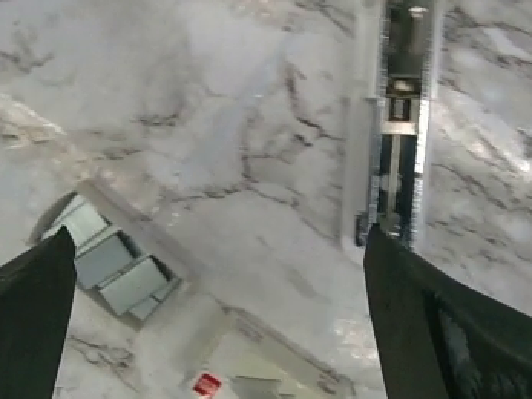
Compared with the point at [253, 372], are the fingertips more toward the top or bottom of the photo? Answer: top
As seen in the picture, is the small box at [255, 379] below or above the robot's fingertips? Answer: below
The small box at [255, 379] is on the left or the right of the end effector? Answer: right
